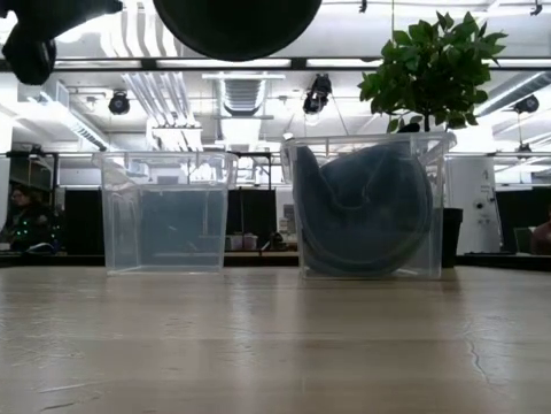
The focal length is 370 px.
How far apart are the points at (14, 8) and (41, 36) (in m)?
0.035
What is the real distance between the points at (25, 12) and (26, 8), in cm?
0.3
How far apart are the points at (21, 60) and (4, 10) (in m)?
0.045
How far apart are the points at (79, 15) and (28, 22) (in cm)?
4.5
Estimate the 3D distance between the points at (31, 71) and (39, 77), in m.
0.009
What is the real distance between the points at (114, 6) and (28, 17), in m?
0.076
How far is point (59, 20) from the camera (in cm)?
33.5
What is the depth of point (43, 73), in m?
0.368
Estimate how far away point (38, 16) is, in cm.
33.1
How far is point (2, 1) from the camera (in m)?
0.318
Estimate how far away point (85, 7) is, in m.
0.342
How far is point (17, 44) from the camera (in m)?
0.351
